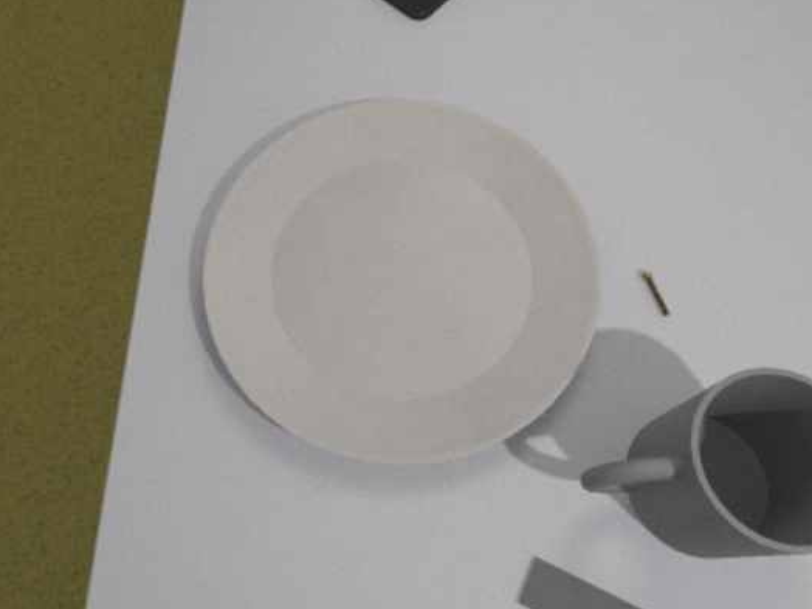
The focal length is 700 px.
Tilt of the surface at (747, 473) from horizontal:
0 degrees
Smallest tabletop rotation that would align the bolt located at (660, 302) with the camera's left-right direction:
71 degrees
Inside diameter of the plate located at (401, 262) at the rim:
23.3 centimeters
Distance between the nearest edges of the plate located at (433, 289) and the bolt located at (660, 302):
3.2 centimeters
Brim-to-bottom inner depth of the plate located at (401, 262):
1.4 centimeters
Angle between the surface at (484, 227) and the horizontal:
0 degrees
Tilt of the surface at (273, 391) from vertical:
69 degrees
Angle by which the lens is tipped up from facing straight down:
21 degrees
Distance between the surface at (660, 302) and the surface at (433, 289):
13.7 centimeters
